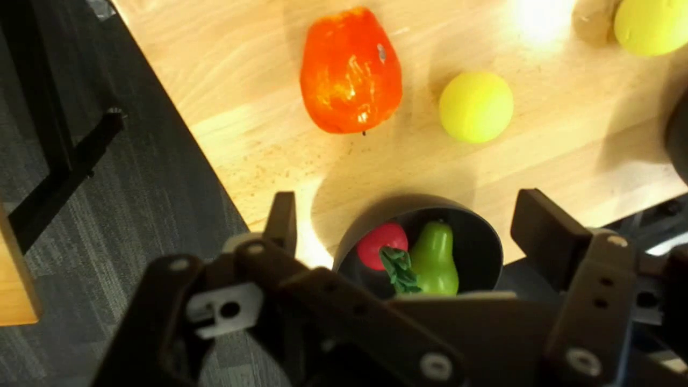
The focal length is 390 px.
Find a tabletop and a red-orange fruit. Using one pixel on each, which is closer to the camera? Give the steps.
Tabletop: pixel (241, 97), depth ≈ 31.7 cm
Red-orange fruit: pixel (352, 76), depth ≈ 27.1 cm
Depths: 27.1 < 31.7
Answer: red-orange fruit
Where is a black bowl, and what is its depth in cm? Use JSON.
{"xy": [479, 252], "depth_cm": 39.9}
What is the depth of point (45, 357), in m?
1.33
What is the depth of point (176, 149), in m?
1.07
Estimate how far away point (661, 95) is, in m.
0.38
